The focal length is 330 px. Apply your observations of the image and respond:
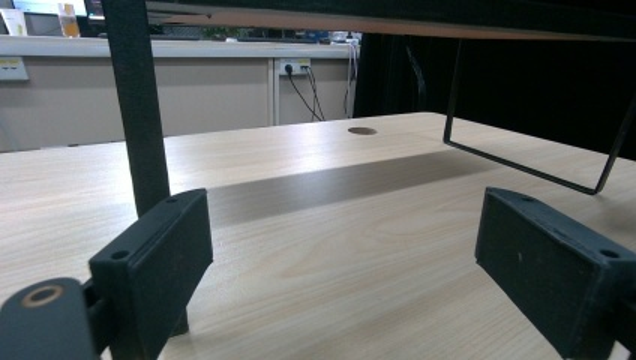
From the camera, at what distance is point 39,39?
1042 mm

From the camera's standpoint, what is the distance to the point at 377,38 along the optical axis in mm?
1665

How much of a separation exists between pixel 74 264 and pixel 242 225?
0.10m

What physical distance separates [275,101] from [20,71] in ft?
2.96

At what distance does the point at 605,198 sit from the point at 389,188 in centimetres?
19.7

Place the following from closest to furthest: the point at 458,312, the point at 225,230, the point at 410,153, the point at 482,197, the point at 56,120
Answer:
1. the point at 458,312
2. the point at 225,230
3. the point at 482,197
4. the point at 410,153
5. the point at 56,120

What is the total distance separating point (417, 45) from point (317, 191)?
1.23 m

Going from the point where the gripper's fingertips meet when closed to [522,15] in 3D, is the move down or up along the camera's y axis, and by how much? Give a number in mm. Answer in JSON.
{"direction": "up", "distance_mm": 96}

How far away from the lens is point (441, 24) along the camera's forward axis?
0.517 feet

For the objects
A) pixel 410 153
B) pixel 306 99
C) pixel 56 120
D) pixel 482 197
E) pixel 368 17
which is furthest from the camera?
pixel 306 99

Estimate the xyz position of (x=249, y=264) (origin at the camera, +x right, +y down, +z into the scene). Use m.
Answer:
(-0.040, 0.049, 0.190)

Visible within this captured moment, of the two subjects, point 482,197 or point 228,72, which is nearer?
point 482,197

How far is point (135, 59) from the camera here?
0.317 feet

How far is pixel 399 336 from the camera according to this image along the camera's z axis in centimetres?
14.7

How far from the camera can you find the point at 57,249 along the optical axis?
0.645 feet

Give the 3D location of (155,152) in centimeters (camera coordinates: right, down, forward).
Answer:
(-5.5, -1.0, 11.0)

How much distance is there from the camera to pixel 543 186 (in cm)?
31.4

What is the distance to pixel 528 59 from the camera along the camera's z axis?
0.78 m

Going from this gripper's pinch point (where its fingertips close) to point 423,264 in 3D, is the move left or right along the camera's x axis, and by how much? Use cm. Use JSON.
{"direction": "right", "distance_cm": 5.4}

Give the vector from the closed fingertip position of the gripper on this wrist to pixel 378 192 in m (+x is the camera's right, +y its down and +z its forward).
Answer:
(0.044, 0.003, 0.174)

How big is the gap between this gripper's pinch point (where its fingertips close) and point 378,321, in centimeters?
7.5

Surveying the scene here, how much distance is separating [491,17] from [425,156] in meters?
0.23

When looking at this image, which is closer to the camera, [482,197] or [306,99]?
[482,197]

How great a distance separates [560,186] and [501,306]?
0.705 ft

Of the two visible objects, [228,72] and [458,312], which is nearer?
[458,312]

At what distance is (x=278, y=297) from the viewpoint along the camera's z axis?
0.548ft

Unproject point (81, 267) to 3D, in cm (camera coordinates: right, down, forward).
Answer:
(-13.3, 4.9, 18.2)
